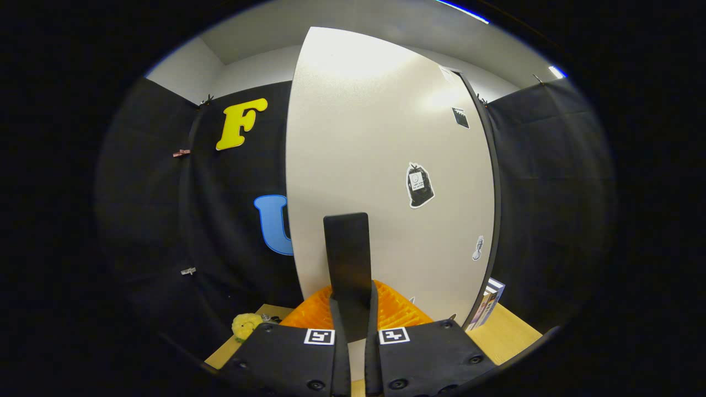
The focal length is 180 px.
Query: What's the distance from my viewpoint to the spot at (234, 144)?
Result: 63.3 cm
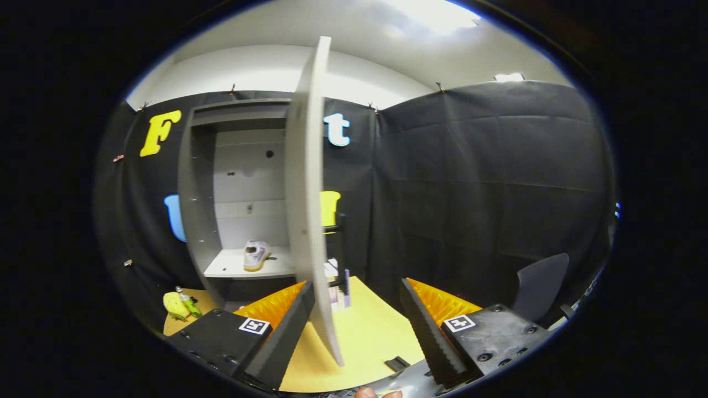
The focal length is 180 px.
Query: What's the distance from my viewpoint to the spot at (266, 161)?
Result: 68.7 cm
